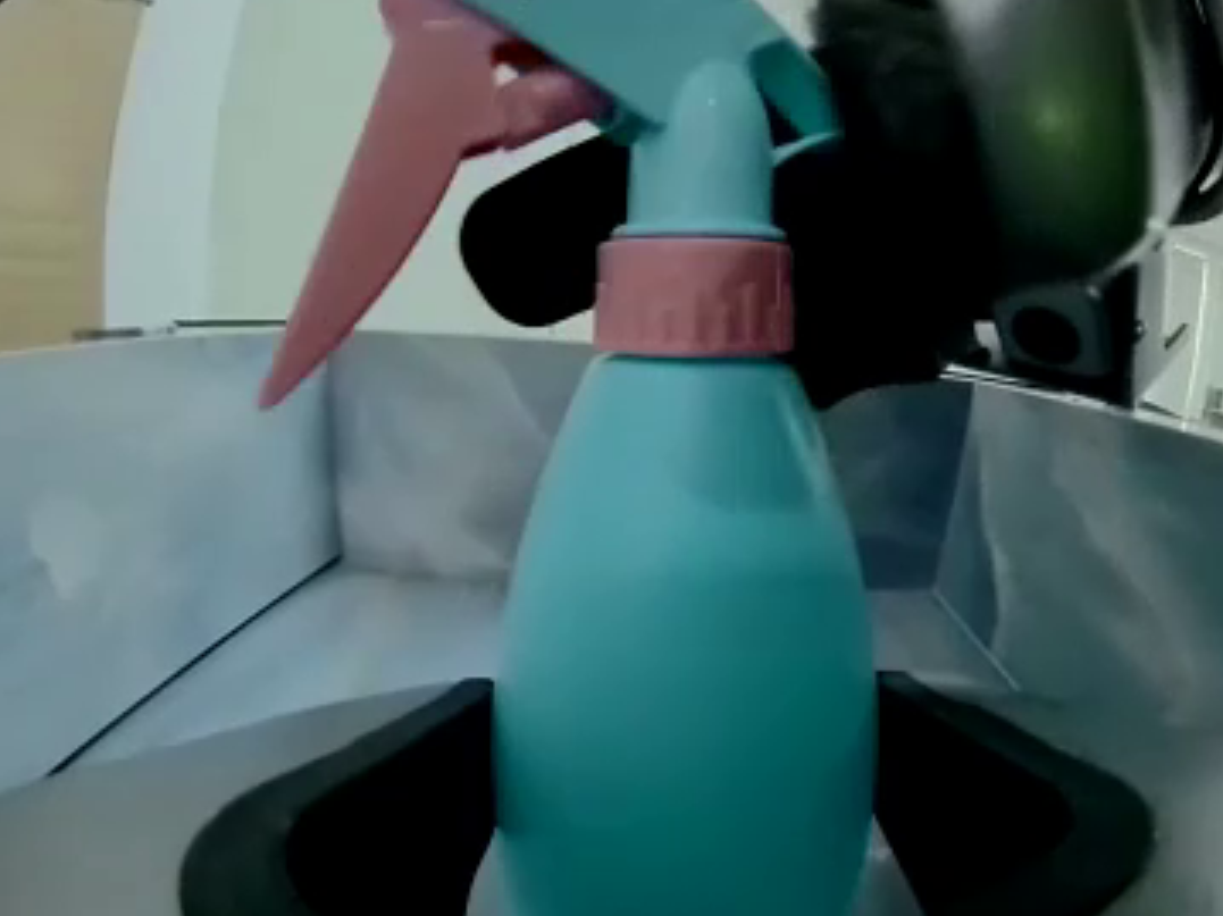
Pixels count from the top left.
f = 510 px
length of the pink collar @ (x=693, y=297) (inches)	1.1
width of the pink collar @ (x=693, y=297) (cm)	1.6
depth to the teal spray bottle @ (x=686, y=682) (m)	0.060
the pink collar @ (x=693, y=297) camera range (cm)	6.6
